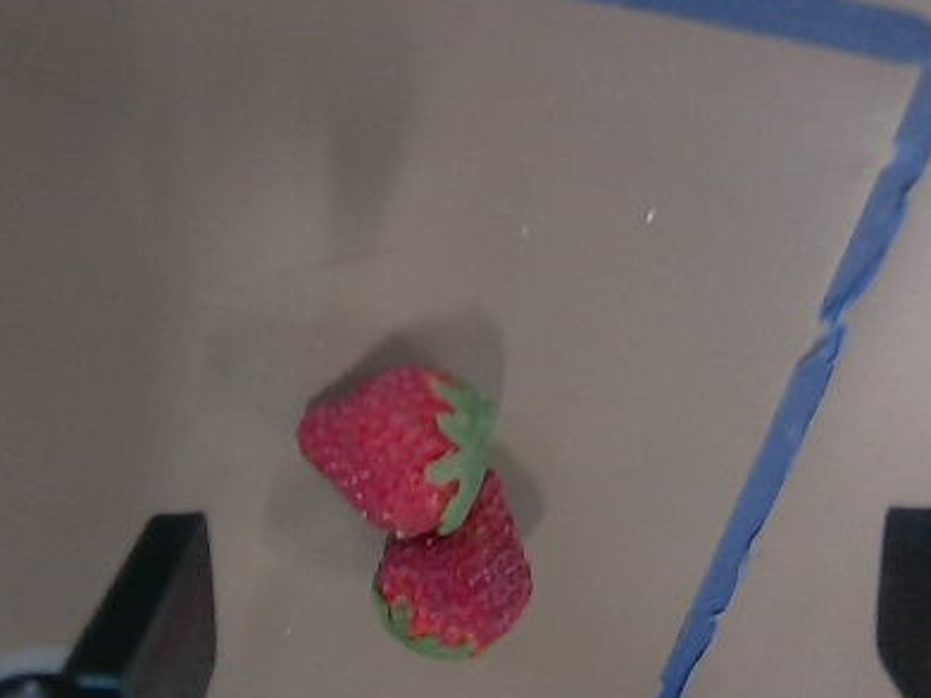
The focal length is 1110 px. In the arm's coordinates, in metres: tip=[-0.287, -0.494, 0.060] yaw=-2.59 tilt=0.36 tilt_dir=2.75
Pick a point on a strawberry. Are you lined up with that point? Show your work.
Strawberry: at (398, 439)
Going straight down, the gripper lands at: (452, 307)
Error right in the picture ≈ -0.015 m
Error up in the picture ≈ -0.012 m
Picture right, in the arm's axes = (cos(yaw), sin(yaw)) = (cos(-2.59), sin(-2.59)) = (-0.852, -0.524)
Picture up, in the arm's axes = (-sin(yaw), cos(yaw)) = (0.524, -0.852)
Move = error right · picture right + error up · picture up = -0.015 · (-0.852, -0.524) + (-0.012) · (0.524, -0.852) = (0.006, 0.018) m
Goal = tip + move = (-0.287, -0.494) + (0.006, 0.018) = (-0.281, -0.476) m
Distance to move = √(0.006² + 0.018²) = 0.019 m
Lined up (within 0.02 m)? 0.019 < 0.02, so yes
